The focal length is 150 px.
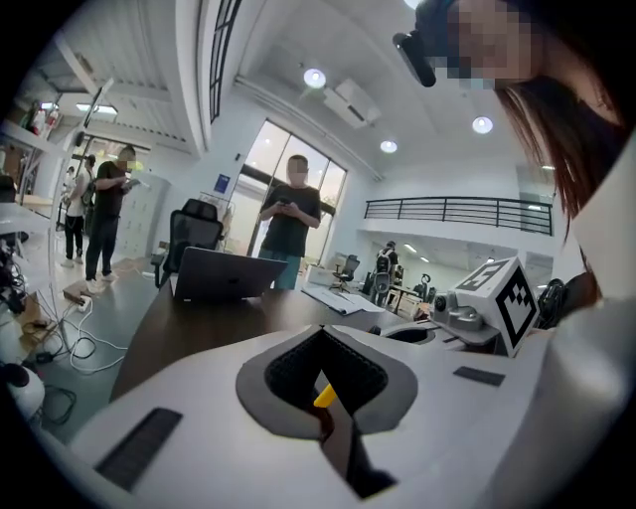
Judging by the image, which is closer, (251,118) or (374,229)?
(251,118)

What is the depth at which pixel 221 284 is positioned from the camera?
1.262 feet

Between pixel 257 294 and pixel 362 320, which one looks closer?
pixel 257 294

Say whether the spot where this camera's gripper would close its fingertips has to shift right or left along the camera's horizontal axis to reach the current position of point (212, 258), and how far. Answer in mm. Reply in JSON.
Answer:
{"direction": "left", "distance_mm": 254}

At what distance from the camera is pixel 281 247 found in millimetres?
1179

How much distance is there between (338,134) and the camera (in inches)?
173.06

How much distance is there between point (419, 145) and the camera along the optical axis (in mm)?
3930

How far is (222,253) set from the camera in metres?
0.31

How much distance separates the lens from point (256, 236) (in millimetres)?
4185

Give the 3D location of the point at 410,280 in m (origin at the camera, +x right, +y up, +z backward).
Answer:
(4.917, -1.516, -7.261)

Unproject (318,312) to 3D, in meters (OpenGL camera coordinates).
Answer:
(-0.003, -0.268, -0.642)

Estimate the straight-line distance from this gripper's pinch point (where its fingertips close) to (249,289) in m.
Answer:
0.45

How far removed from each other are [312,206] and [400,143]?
5.40 metres

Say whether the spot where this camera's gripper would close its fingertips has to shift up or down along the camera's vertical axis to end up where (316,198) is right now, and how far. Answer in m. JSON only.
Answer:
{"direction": "up", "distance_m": 0.555}

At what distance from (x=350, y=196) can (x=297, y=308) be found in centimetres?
571.5

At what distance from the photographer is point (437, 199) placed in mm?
3830

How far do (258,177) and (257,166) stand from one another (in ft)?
1.05

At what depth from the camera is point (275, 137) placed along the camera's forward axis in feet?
12.70

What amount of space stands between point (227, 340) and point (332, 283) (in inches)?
184.81

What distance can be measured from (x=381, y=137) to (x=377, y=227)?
3.31 m

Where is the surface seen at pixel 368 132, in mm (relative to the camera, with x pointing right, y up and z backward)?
(1723, 4236, -4323)

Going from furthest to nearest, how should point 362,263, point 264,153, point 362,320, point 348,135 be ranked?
point 362,263 > point 348,135 > point 264,153 > point 362,320

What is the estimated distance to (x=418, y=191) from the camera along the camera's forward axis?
171.90 inches

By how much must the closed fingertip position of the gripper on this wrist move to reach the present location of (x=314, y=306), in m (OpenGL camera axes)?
(-0.031, -0.211, -0.597)

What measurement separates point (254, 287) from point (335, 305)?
0.45 metres

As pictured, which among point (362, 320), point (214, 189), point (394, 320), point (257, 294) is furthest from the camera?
point (214, 189)

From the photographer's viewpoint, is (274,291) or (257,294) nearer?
(257,294)
